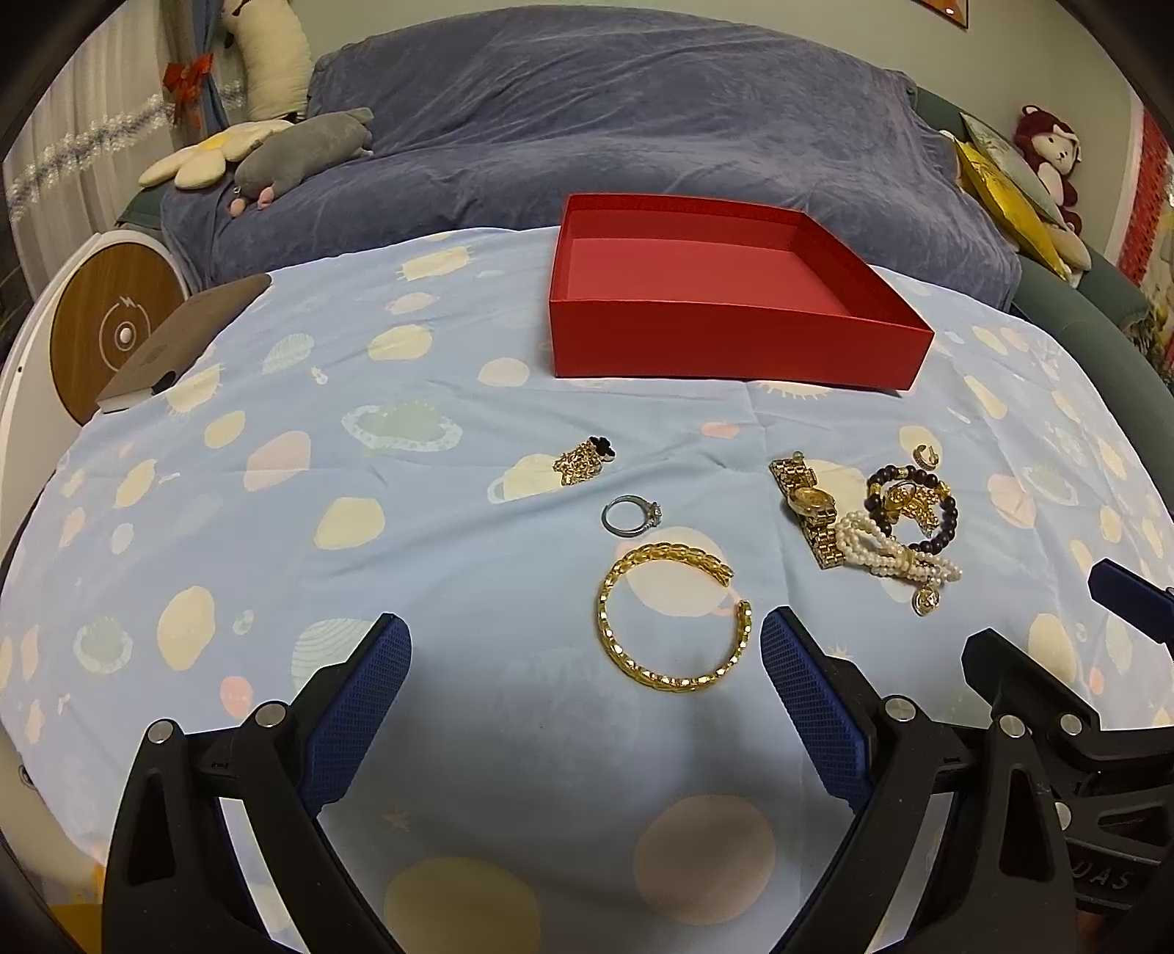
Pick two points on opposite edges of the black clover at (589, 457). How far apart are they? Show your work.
Actual size: about 2.9 cm
Edge pixels: (560, 476), (610, 445)
Size in pixels = sqrt((610 - 560)^2 + (476 - 445)^2) = 59 px
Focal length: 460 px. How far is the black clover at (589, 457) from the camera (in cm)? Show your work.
Distance from the camera = focal length * actual size / size in pixels = 460 * 2.9 / 59 = 22.6 cm
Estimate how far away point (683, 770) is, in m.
0.127
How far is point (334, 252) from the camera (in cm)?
76.1
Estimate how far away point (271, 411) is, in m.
0.239
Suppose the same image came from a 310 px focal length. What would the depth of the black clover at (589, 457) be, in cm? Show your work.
Distance from the camera = focal length * actual size / size in pixels = 310 * 2.9 / 59 = 15.2 cm
